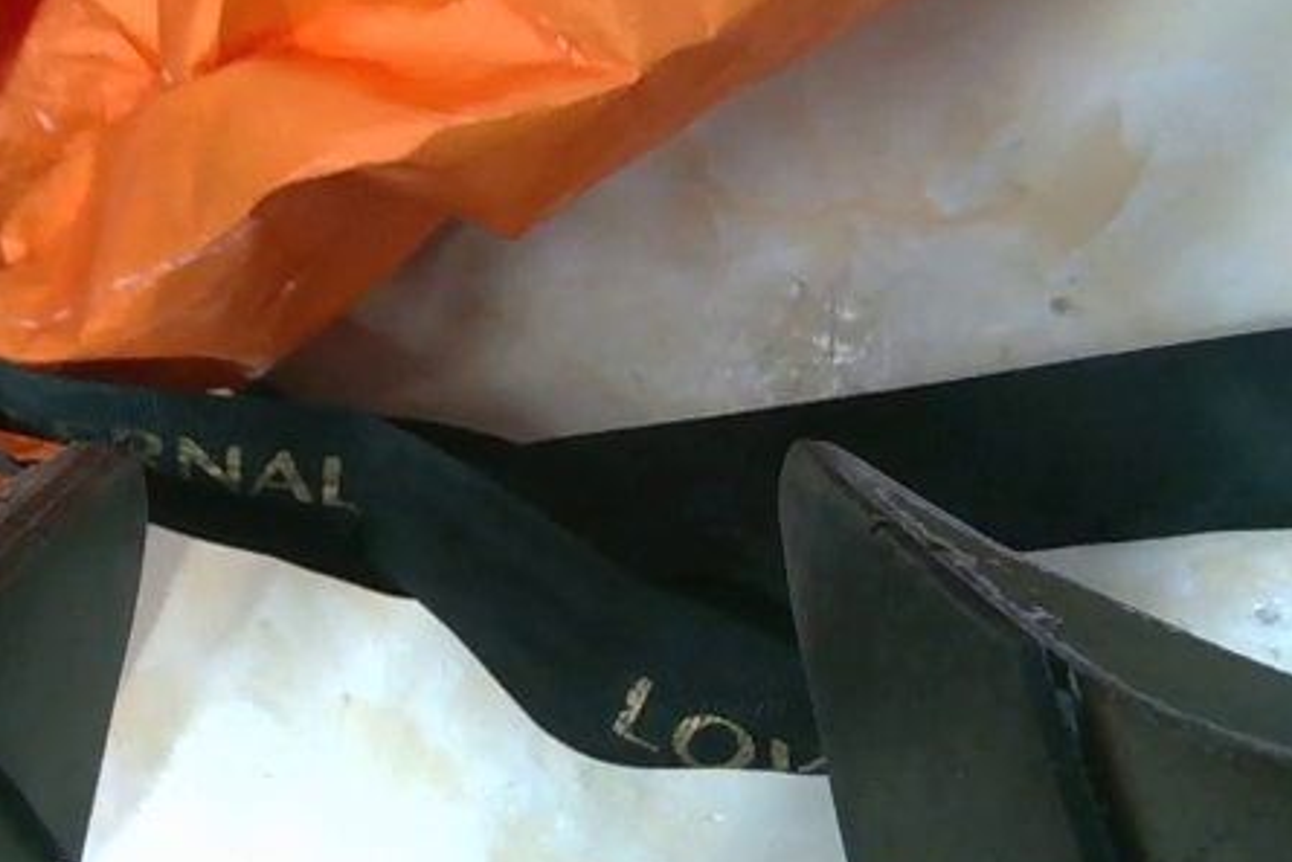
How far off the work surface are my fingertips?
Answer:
2.1 in
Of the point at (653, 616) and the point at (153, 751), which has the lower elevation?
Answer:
the point at (153, 751)
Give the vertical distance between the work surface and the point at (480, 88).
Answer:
3.1 in
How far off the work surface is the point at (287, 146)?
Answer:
3.3 in
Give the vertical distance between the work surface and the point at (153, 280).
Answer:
3.1 in
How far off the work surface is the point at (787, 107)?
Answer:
0.0 in
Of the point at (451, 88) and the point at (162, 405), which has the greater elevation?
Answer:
the point at (451, 88)
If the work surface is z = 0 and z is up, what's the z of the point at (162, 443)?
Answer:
1.9 in
